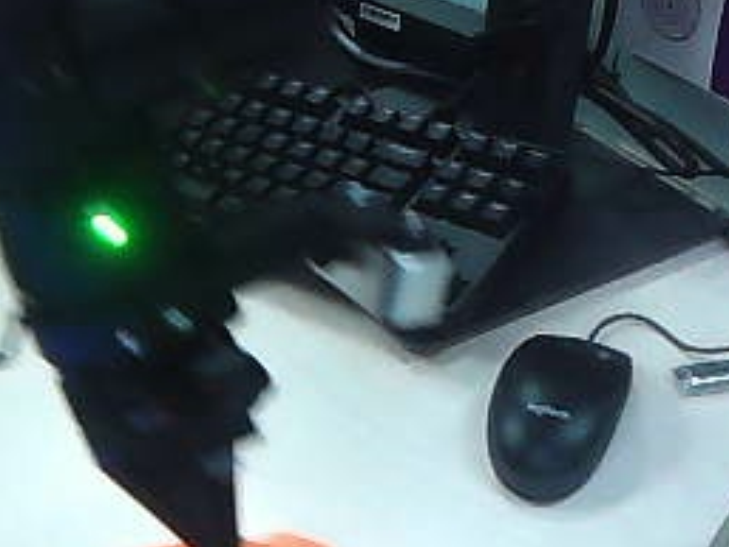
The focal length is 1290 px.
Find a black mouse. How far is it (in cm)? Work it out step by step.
Position in the image: (563, 386)
Opposite edges: (490, 394), (607, 438)
Span in pixels = √((607 − 490)² + (438 − 394)²) = 125 px
Physical span ≈ 5.9 cm
Distance from the camera = focal length × physical span / span in pixels = 1290 × 5.9 / 125 = 60.9 cm
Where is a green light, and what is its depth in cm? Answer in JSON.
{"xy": [109, 230], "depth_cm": 37.3}
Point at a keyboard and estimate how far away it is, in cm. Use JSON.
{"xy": [279, 140], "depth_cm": 76.8}
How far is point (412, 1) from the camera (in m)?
0.886
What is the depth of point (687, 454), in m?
0.625
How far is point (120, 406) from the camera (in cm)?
39.4
